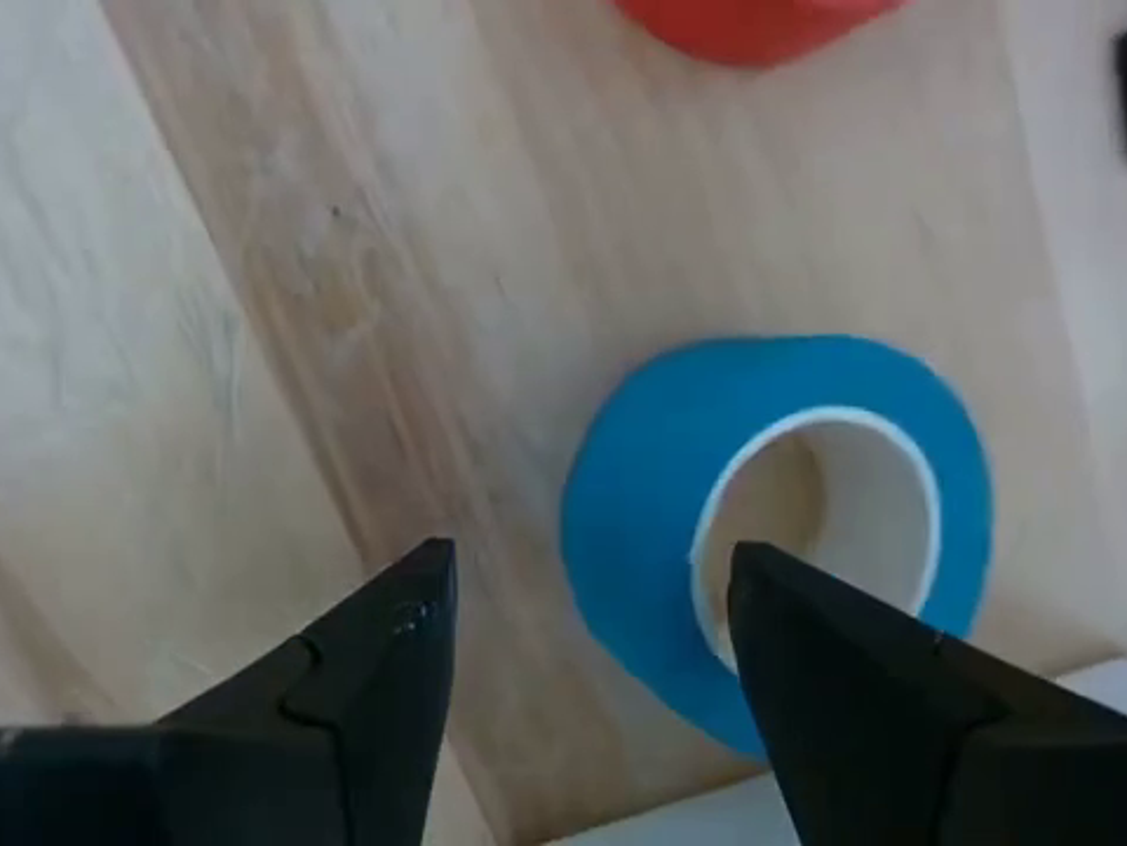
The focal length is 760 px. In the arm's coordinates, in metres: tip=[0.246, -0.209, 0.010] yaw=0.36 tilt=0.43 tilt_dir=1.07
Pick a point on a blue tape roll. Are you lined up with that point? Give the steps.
Blue tape roll: pixel (717, 388)
Where the gripper would land: (588, 564)
Gap right in the image ≈ 0.016 m
Gap up in the image ≈ 0.025 m
Image right, in the arm's axes = (cos(yaw), sin(yaw)) = (cos(0.36), sin(0.36)) = (0.936, 0.352)
Image up, in the arm's axes = (-sin(yaw), cos(yaw)) = (-0.352, 0.936)
Move = gap right * image right + gap up * image up = 0.016 * (0.936, 0.352) + 0.025 * (-0.352, 0.936) = (0.006, 0.029) m
Goal = tip + move = (0.246, -0.209) + (0.006, 0.029) = (0.252, -0.180) m
Length of the move = sqrt(0.006^2 + 0.029^2) = 0.030 m
Lined up (within 0.02 m)? 0.030 >= 0.02, so no
